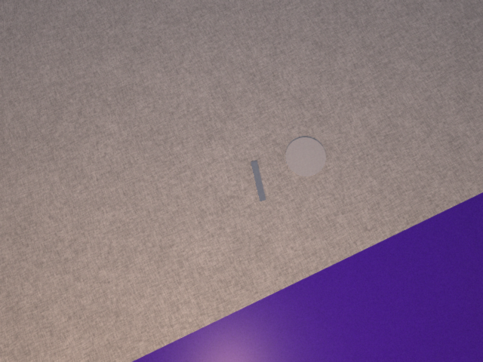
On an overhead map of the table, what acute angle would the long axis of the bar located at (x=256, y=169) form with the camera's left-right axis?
78°

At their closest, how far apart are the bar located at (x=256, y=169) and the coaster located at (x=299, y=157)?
6.7cm

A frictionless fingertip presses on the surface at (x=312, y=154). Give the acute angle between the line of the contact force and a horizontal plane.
90°

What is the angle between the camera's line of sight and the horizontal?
79°

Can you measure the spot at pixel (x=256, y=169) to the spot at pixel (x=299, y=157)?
10.7cm

